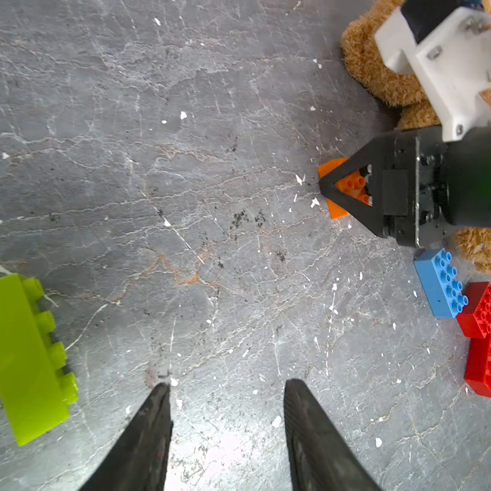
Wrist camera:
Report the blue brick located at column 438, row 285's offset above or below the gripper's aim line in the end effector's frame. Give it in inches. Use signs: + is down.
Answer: 3.4
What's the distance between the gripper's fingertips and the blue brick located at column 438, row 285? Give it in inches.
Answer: 11.9
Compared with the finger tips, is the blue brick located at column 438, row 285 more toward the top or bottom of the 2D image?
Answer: Top.
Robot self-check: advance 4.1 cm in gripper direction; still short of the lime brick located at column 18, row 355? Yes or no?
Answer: No.
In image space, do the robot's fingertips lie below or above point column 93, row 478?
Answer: Above.
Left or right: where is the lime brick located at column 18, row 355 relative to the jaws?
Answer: left
